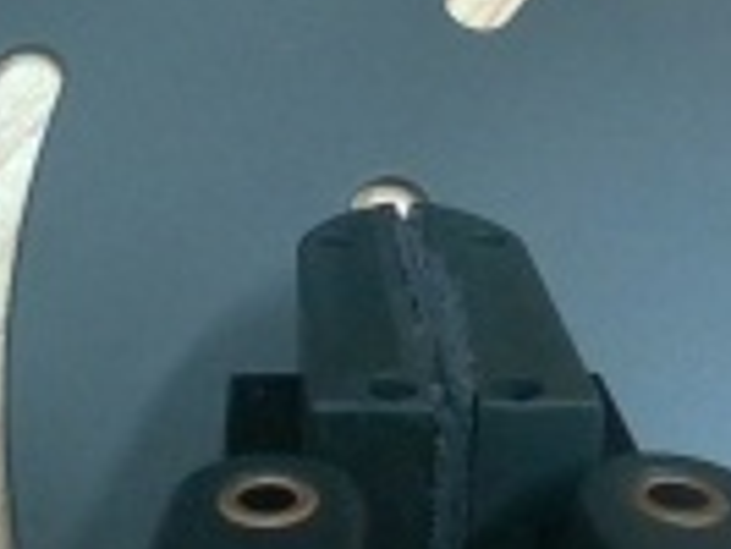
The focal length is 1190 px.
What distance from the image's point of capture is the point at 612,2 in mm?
133

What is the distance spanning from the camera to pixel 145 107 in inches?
4.85

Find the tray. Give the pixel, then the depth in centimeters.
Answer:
(228, 30), 12.8 centimeters

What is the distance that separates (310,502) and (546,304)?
0.080 ft

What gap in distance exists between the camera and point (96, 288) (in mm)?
115

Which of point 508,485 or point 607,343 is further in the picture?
point 607,343

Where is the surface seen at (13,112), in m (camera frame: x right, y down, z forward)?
(-0.037, -0.017, 0.122)

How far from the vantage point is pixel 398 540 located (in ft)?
0.234

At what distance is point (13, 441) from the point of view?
0.108 meters

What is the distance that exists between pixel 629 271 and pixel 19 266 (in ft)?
0.198

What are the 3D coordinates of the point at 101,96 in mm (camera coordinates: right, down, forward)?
(-28, -19, 123)

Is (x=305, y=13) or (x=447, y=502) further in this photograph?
(x=305, y=13)

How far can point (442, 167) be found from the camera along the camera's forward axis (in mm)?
123

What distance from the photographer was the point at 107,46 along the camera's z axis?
12.6 centimetres

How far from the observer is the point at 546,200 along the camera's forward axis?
122mm

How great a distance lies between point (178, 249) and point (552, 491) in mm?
56
